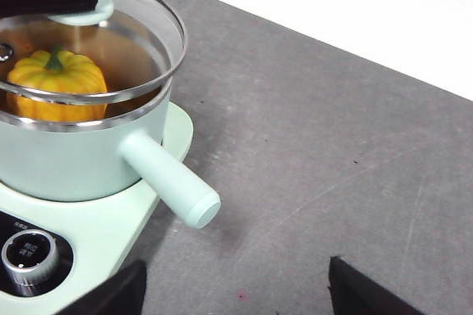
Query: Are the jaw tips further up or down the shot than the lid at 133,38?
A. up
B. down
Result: B
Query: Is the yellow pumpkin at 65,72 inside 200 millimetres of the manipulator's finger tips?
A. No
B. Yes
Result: A
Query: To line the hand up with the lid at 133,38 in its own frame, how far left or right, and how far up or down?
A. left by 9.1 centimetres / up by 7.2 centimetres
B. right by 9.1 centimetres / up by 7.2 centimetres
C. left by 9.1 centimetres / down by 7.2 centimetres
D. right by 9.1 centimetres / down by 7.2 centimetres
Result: A
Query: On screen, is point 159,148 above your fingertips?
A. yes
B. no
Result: A
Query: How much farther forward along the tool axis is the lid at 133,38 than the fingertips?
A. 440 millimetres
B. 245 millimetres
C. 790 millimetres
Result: B
